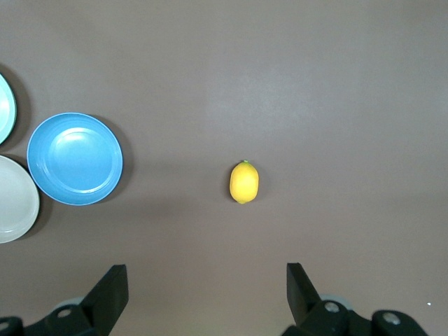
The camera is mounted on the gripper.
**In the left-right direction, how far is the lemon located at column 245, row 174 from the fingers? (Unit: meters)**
Probably 0.055 meters to the right.

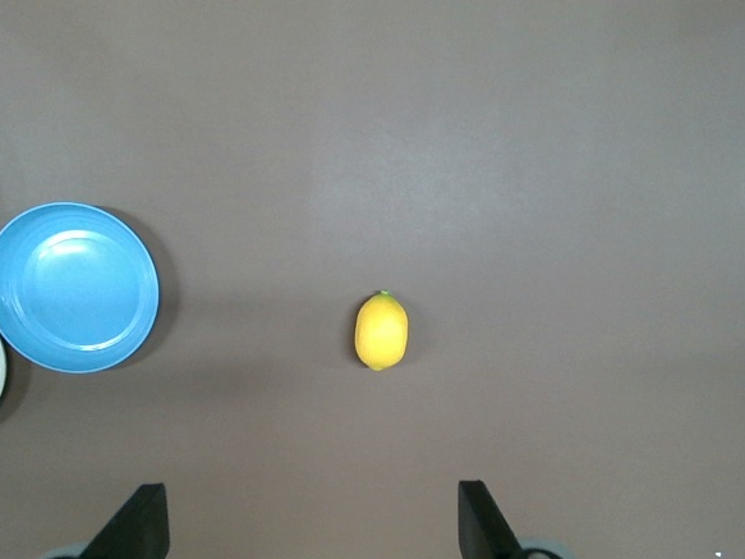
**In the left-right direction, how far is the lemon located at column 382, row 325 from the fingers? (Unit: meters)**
Probably 0.055 meters to the right.

